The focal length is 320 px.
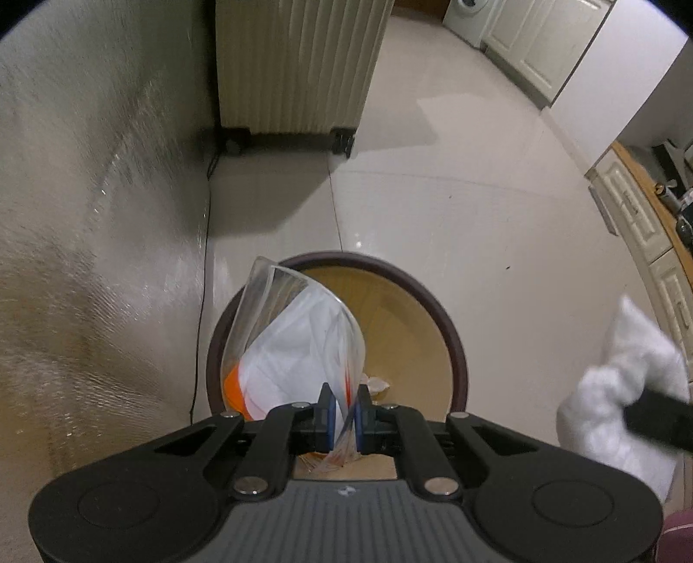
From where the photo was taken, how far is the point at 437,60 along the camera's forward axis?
124.4 cm

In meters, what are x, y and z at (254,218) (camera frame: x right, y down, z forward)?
(-0.193, -0.207, 0.641)

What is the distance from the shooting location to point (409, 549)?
42mm

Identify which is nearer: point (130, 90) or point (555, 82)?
point (130, 90)

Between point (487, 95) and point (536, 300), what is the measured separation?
112.5 cm

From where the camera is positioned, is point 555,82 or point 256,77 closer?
point 256,77

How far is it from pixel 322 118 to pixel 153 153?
1.627ft

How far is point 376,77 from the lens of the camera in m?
1.01

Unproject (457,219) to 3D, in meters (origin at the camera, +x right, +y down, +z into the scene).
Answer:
(0.277, -0.241, 0.747)

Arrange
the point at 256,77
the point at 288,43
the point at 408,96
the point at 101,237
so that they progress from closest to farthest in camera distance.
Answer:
the point at 101,237
the point at 288,43
the point at 256,77
the point at 408,96

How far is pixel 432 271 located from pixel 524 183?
580mm

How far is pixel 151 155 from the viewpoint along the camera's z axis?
283mm

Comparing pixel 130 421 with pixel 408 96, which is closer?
pixel 130 421

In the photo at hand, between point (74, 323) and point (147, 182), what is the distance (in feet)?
0.65

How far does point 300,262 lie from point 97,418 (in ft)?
0.78

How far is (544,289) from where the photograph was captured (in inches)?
28.25

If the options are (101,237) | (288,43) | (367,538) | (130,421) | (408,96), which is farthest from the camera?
(408,96)

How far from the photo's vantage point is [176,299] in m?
0.40

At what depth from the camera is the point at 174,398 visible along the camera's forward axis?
37.0 centimetres

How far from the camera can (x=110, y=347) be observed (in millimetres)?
213

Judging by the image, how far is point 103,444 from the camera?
0.593 ft

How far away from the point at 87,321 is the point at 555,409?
0.81m

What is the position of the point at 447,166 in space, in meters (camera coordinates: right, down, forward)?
(0.292, -0.431, 0.829)
